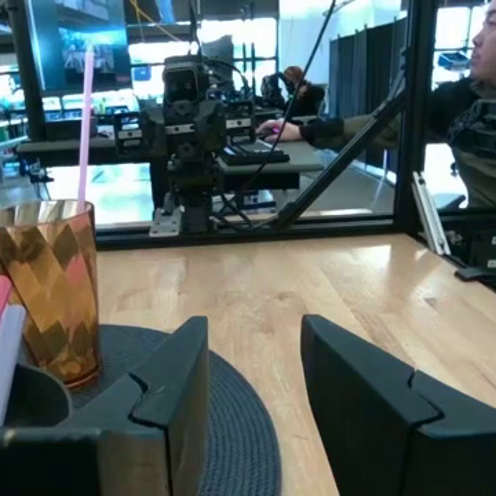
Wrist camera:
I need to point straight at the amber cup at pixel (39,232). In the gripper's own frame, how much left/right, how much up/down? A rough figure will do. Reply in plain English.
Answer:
Go 14cm to the left and 5cm down.
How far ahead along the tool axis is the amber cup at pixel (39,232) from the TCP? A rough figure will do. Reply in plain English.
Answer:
Looks like 23cm.
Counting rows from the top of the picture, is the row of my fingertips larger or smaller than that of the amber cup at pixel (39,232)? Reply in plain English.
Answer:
The row number is larger for the fingertips.
